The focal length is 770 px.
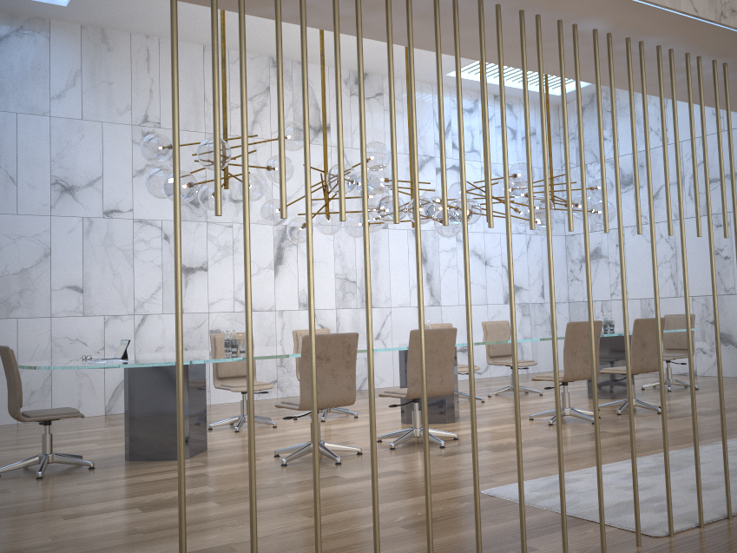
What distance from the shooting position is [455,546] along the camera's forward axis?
3706 mm

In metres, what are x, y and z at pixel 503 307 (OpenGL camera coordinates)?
(2.36, -0.55, -13.45)

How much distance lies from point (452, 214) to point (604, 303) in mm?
6995

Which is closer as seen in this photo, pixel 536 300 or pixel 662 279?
pixel 662 279

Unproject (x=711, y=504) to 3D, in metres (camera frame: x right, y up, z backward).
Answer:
(1.87, -1.25, -4.18)

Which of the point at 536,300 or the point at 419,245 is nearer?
the point at 419,245

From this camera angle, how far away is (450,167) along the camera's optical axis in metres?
13.0

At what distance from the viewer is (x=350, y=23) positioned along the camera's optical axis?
3620 mm

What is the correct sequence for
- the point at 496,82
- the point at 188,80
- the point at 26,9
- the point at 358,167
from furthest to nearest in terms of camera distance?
1. the point at 496,82
2. the point at 358,167
3. the point at 188,80
4. the point at 26,9

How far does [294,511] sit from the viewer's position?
451 cm

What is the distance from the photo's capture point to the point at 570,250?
1427 cm

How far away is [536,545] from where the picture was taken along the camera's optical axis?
3661mm

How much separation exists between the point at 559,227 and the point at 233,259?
651 cm

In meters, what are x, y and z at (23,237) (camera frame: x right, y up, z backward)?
(-4.18, 0.48, -9.43)

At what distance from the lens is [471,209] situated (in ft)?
25.7

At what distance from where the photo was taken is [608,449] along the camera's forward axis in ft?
19.9

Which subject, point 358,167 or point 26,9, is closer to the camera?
point 26,9

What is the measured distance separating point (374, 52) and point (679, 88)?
7.04 meters

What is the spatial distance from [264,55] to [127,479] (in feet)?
24.1

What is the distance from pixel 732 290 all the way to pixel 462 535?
9206 mm

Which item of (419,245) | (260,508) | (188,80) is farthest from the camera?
(188,80)

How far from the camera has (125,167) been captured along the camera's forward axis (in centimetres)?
1013

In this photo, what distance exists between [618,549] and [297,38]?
870 centimetres
